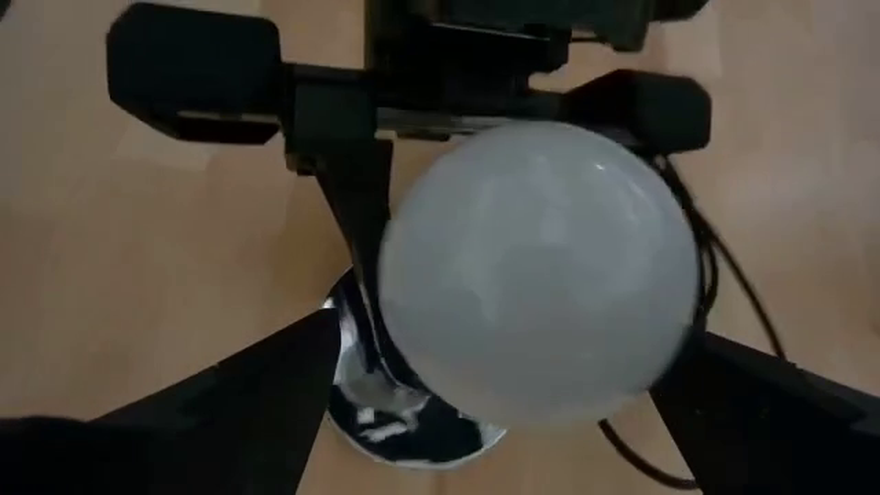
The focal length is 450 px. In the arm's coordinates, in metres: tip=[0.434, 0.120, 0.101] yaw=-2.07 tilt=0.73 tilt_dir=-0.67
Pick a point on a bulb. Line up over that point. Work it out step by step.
Bulb: pixel (536, 281)
Spot straight below the gripper: (486, 326)
Offset right in the picture ≈ 0.003 m
Offset up in the picture ≈ 0.004 m
Picture right, in the arm's axes = (cos(yaw), sin(yaw)) = (cos(-2.07), sin(-2.07)) = (-0.479, -0.878)
Picture up, in the arm's axes = (-sin(yaw), cos(yaw)) = (0.878, -0.479)
Move = offset right × picture right + offset up × picture up = 0.003 × (-0.479, -0.878) + 0.004 × (0.878, -0.479) = (0.002, -0.005) m
Target = tip + move = (0.434, 0.120) + (0.002, -0.005) = (0.436, 0.115) m
Distance to move = √(0.002² + (-0.005)²) = 0.005 m
Lined up to begin with (within 0.02 m)? 0.005 < 0.02, so yes
